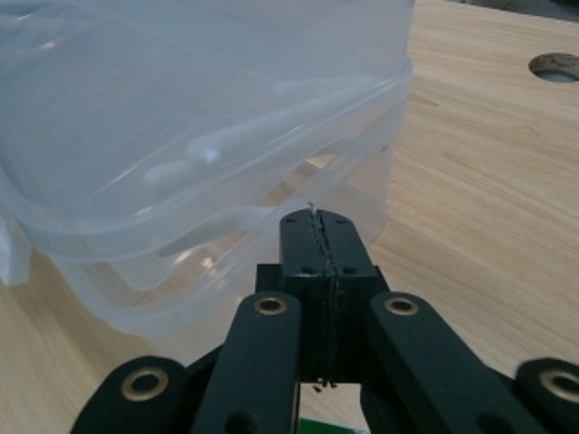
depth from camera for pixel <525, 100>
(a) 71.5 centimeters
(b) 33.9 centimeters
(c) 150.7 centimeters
b
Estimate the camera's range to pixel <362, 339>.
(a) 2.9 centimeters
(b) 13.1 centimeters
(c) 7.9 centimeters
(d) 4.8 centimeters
c
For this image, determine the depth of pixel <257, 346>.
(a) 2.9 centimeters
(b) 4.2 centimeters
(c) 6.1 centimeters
c
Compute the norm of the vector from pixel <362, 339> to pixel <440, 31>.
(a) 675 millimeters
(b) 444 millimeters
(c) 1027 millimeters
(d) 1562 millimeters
b
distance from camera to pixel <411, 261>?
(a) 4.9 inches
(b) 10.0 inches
b
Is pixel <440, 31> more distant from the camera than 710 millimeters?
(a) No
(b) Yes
a
